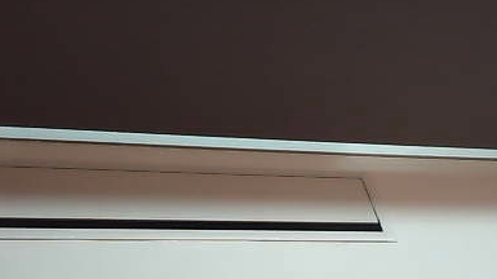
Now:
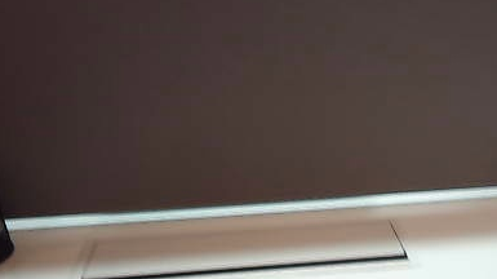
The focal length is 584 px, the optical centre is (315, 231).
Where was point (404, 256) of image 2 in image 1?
[378, 226]
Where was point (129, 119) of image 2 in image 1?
[46, 10]
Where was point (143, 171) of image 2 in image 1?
[62, 80]
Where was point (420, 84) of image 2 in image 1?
[425, 19]
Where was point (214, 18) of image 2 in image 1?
out of view
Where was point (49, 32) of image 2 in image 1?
out of view
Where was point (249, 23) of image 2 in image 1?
out of view
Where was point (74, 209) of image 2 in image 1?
out of view
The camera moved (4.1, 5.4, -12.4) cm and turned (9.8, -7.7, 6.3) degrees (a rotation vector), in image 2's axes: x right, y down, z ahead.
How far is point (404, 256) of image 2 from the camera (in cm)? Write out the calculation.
Match in image 1: (378, 226)
Lens distortion: small
Corrected for the turn = (378, 226) rotated by (-9.8, 7.7, -6.3) degrees = (465, 316)
Disparity in x = 465 − 404 = 61 px
Pixels from centre = 465 − 315 = 150 px
Depth = (focal length × move right − pixels from centre × move ahead) ÷ disparity = (584 × 4.1 − 150 × (-12.4)) ÷ 61 = (2394.4 − (-1860)) ÷ 61 = 4254.4 ÷ 61 = 69.7 cm
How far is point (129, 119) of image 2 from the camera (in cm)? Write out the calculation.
Match in image 1: (46, 10)
Lens distortion: small
Corrected for the turn = (46, 10) rotated by (-9.8, 7.7, -6.3) degrees = (130, 150)
Disparity in y = 150 − 119 = 31 px
Pixels from centre = 150 − 231 = -81 px
Depth = (focal length × move down − pixels from centre × move ahead) ÷ disparity = (584 × 5.4 − (-81) × (-12.4)) ÷ 31 = (3153.6 − 1004.4) ÷ 31 = 2149.2 ÷ 31 = 69.3 cm
